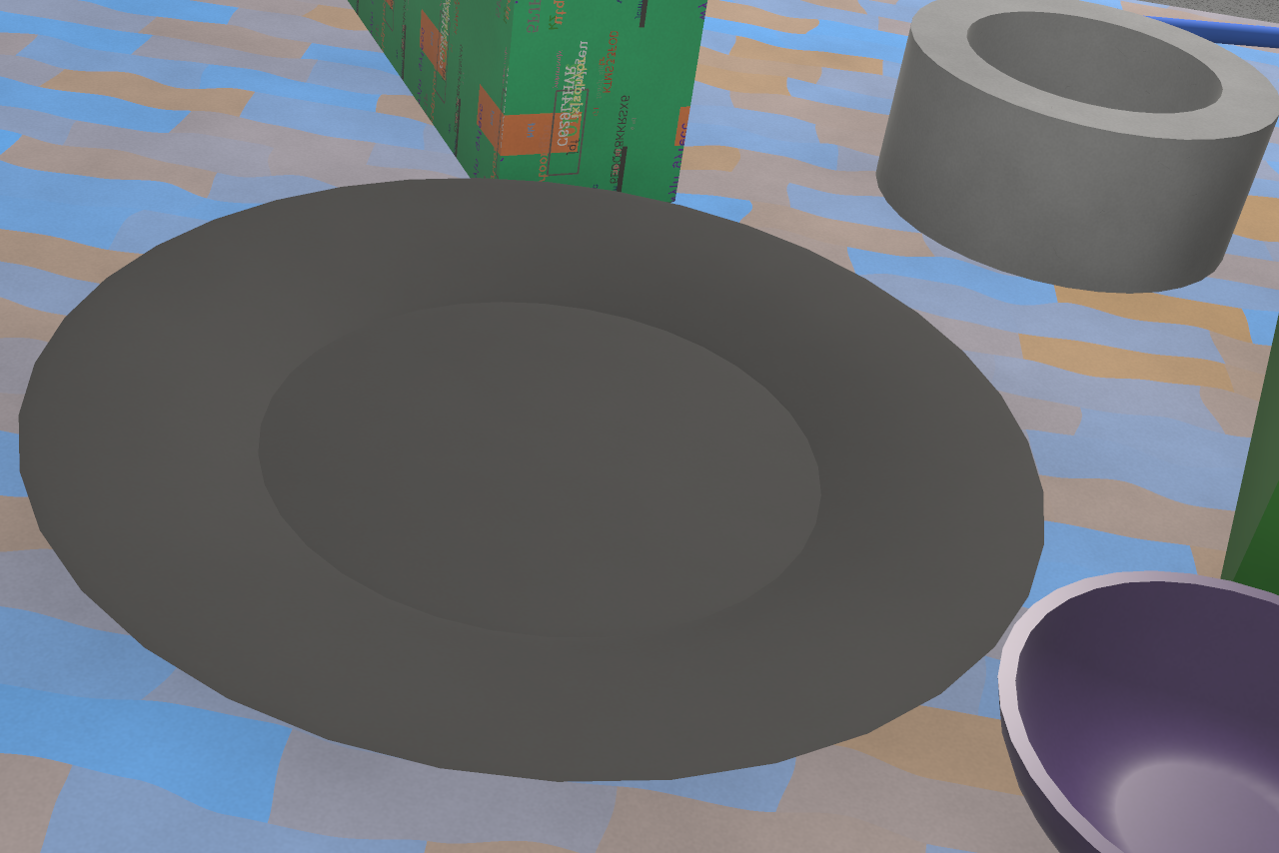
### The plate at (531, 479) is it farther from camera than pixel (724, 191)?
No.

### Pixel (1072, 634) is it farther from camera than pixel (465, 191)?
No.

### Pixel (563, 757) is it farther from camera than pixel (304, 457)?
No.

